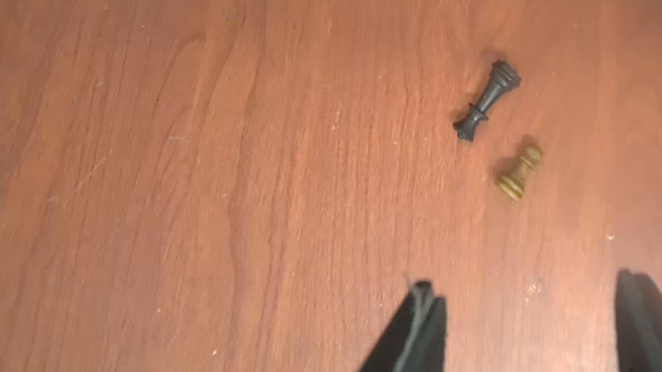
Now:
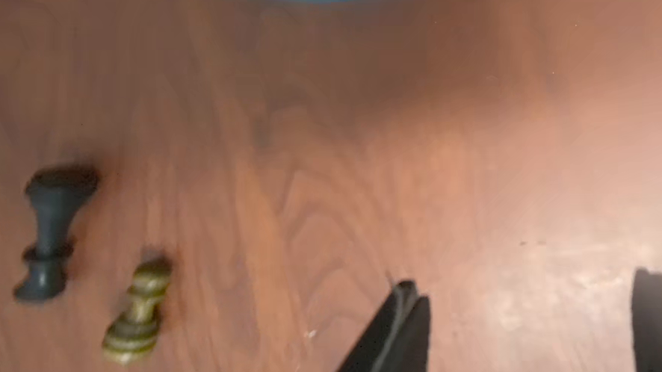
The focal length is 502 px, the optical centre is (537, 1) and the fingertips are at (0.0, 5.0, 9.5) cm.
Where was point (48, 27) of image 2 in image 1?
out of view
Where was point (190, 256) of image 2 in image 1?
[551, 153]
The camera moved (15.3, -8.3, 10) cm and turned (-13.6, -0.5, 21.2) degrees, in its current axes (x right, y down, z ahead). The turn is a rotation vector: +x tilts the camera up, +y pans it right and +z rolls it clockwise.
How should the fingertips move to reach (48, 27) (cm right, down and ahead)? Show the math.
Match in image 1: out of view, so can't triangulate
Depth by eye ≈ 18.2 cm
Right of the camera = (x - centre x) · depth / focal length = (48 - 537) · 18.2 / 502 = -17.7 cm
Down from the camera = (y - centre y) · depth / focal length = (27 - 1) · 18.2 / 502 = 0.9 cm
From the fingertips = (right, down, depth) - fingertips = (-17.7, 0.9, 18.2) - (0.0, 5.0, 9.5) = (-17.7, -4.1, 8.7) cm
Between the fingers? no
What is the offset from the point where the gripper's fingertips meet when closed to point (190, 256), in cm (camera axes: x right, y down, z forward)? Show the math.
Match in image 1: (551, 153)
Lens distortion: small
Corrected for the turn = (551, 153) rotated by (13.6, 0.5, -21.2) degrees = (585, 17)
Shift in x = 585 - 190 = 395 px
Pixels from centre = 585 - 537 = 48 px
Depth = (focal length · move right - pixels from centre · move ahead) / shift = (502 · 15.3 - 48 · 10) / 395 = (7680.6 - 480) / 395 = 7200.6 / 395 = 18.2 cm
Right of the camera ≈ -12.6 cm
Down from the camera ≈ 8.7 cm
From the fingertips = (right, down, depth) - fingertips = (-12.6, 8.7, 18.2) - (0.0, 5.0, 9.5) = (-12.6, 3.7, 8.7) cm
Between the fingers? no
